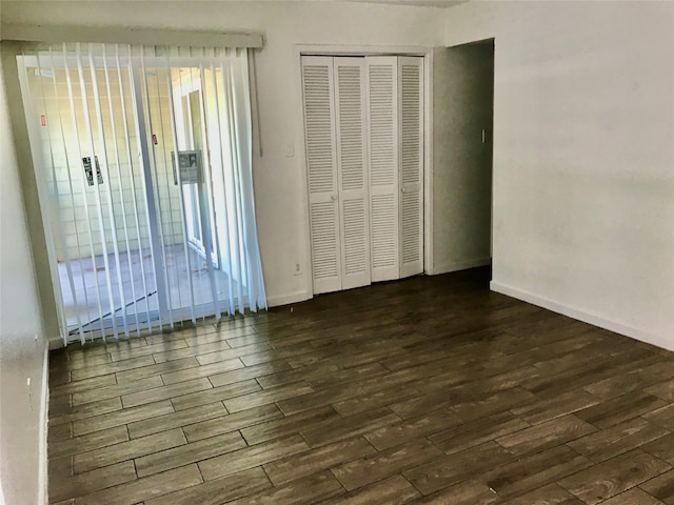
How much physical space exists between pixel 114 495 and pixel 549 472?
1906 millimetres

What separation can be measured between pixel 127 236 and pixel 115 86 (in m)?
1.07

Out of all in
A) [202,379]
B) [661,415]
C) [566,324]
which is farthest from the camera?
[566,324]

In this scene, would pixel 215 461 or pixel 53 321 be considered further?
pixel 53 321

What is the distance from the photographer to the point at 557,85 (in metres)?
4.24

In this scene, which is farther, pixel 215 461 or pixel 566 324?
pixel 566 324

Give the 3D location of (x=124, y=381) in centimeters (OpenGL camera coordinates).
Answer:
(-135, -82, -360)

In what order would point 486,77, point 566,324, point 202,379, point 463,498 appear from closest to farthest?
point 463,498, point 202,379, point 566,324, point 486,77

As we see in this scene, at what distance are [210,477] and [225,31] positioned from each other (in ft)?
10.8

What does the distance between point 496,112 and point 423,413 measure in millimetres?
2894

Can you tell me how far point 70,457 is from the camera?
2768 millimetres

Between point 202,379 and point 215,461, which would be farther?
point 202,379

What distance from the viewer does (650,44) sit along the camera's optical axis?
11.6ft

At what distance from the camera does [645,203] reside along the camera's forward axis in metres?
3.74

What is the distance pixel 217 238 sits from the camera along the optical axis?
182 inches

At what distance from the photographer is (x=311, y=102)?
4887mm

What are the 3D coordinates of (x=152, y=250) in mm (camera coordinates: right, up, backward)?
(-1413, 12, -4328)

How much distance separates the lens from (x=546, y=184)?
448cm

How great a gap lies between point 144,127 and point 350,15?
200cm

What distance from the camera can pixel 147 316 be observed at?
4469 millimetres

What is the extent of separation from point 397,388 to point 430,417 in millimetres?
368

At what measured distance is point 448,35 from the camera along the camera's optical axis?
17.2 ft

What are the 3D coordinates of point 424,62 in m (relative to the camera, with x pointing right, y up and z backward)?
(0.82, 1.78, -5.29)
